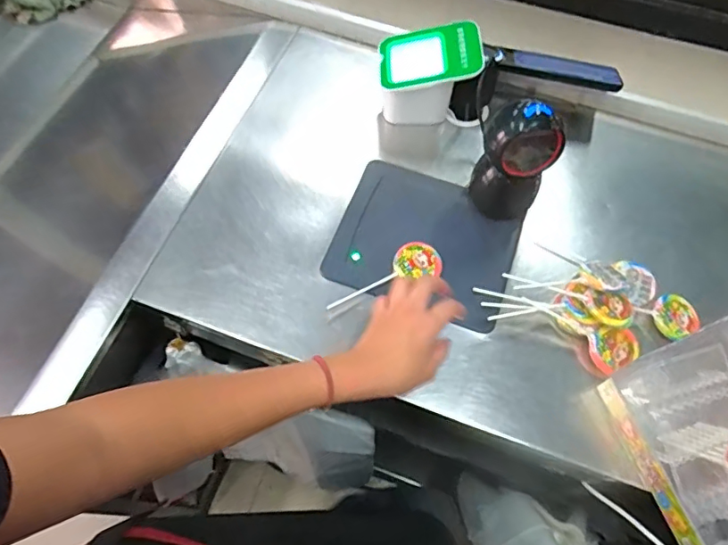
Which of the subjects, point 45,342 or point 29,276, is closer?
point 45,342

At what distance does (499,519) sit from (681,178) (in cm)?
57.1

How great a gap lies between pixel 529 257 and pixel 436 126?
0.841 feet

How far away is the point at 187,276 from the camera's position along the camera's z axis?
0.666m

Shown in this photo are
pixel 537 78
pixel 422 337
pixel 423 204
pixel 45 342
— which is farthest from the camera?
pixel 537 78

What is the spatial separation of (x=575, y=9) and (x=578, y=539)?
211.6cm

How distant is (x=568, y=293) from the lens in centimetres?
63.8

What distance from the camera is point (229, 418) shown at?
415mm

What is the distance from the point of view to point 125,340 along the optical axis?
33.01 inches

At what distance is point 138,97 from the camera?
3.697 feet

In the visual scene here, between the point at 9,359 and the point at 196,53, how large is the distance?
69.7 cm

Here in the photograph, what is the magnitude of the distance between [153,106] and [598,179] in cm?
90.7

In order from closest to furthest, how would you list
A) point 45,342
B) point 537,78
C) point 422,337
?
point 422,337 < point 45,342 < point 537,78

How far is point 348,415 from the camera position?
74.5 cm

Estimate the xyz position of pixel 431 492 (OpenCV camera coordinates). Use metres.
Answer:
(0.106, 0.347, 0.826)

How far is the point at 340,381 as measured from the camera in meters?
0.457

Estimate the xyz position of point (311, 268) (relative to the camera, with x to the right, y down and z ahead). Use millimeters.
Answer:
(-68, -6, 681)

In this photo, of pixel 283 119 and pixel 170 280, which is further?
pixel 283 119

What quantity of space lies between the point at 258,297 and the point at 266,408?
0.818ft

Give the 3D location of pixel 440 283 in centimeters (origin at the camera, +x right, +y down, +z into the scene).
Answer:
(8.0, 1.1, 55.0)

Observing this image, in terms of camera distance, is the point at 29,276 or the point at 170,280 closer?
the point at 170,280

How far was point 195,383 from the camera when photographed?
16.52 inches

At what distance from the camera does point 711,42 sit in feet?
6.718
